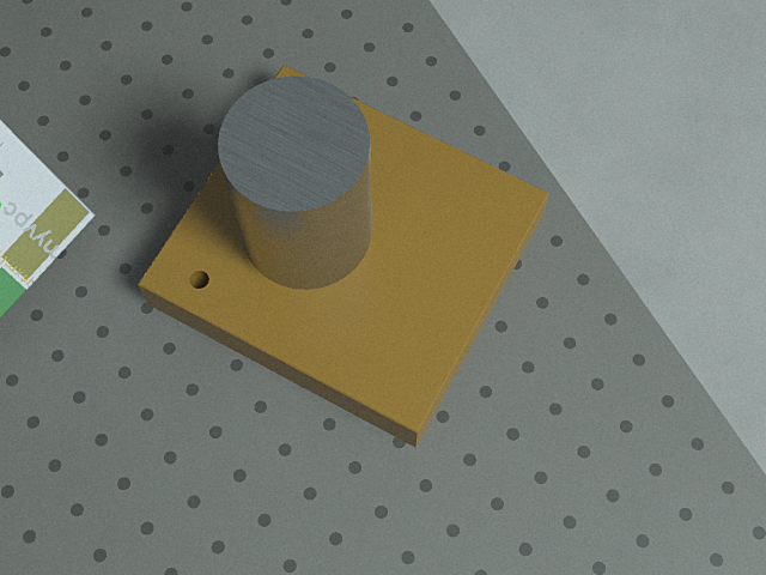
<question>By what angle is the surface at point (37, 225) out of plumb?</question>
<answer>about 44°</answer>
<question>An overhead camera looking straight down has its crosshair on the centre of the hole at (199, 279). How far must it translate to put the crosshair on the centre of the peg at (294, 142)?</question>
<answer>about 1.6 inches</answer>
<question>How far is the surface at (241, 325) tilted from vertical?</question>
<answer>about 90°</answer>
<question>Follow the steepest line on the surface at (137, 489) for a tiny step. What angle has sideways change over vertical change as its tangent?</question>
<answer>about 90°</answer>
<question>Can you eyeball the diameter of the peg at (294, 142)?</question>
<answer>about 1.7 inches</answer>
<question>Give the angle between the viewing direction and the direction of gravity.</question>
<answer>about 21°</answer>
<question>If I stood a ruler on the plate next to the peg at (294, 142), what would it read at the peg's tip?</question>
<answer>about 2.5 inches</answer>
